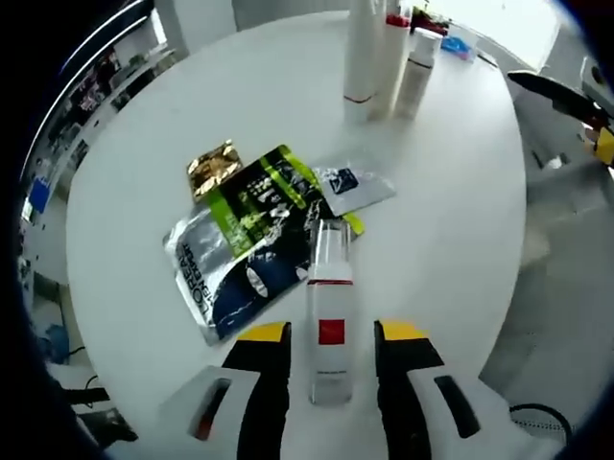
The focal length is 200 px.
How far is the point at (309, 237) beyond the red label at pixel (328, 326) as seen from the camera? 47 millimetres
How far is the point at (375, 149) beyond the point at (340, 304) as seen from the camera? 76 millimetres
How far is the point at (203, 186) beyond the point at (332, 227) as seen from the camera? 40 millimetres
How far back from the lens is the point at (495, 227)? 160 millimetres
